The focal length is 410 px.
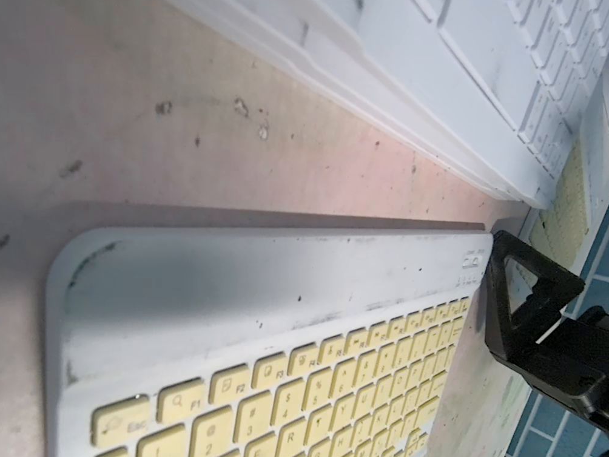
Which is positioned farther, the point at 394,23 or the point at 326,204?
the point at 326,204

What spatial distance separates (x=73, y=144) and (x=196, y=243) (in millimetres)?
32

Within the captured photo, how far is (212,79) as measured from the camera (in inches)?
3.56

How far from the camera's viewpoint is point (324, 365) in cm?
14.3

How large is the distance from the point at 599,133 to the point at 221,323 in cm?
40.4

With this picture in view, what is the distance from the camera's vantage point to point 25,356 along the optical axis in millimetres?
69

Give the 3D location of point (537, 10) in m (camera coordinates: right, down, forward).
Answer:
(0.071, -0.062, 0.151)

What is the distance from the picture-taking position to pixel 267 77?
4.00 inches

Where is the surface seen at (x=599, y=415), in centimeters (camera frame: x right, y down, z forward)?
(16.2, 9.9, 23.9)

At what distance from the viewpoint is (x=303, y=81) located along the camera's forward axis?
109 millimetres

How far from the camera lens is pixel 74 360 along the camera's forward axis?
0.074 m

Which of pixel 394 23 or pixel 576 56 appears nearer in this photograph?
pixel 394 23

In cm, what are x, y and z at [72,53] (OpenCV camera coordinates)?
(-3.9, -2.7, 6.8)

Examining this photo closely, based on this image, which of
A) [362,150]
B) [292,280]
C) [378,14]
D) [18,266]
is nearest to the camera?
[18,266]

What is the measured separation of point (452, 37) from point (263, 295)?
76 millimetres

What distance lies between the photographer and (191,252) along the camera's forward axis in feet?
0.297

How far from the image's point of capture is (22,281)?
0.067 m

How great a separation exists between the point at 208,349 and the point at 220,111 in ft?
0.174

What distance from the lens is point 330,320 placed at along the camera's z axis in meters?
0.139

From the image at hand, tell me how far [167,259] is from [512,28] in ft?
0.396

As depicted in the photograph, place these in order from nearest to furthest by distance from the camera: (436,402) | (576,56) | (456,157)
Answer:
(456,157) < (576,56) < (436,402)

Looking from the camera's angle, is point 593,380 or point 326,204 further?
point 593,380

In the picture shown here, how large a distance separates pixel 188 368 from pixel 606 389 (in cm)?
25.0
